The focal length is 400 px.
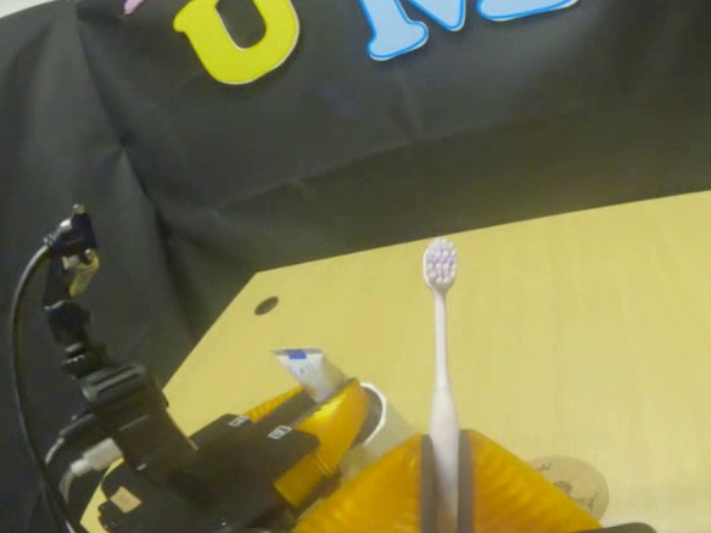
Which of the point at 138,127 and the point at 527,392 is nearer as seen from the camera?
the point at 527,392

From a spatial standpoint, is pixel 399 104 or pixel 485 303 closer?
pixel 485 303

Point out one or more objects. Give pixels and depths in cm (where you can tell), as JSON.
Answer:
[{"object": "pale toothbrush", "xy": [441, 338]}, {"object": "cup", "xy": [384, 420], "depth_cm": 23.4}, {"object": "round brown coaster", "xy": [578, 484], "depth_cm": 19.1}, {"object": "toothpaste", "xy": [304, 370]}]

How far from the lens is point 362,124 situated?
0.66 metres

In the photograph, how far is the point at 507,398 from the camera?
292 mm

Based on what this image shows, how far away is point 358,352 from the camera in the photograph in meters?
0.44

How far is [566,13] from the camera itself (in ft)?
1.24

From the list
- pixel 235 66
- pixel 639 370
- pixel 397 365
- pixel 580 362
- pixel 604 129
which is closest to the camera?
pixel 639 370

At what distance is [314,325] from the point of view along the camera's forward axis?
54.7cm

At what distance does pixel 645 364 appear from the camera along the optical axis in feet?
0.81

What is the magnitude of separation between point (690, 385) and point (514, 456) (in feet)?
0.75

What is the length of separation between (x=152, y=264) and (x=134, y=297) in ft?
0.39

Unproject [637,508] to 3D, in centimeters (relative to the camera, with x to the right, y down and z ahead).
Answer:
(16.8, 17.9, 15.4)

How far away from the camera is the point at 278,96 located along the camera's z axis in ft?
2.31

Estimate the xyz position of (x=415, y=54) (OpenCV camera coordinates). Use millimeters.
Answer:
(76, -387, 539)

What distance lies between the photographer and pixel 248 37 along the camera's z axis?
65.2cm

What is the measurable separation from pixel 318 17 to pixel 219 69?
273mm

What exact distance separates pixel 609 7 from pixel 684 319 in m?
0.48
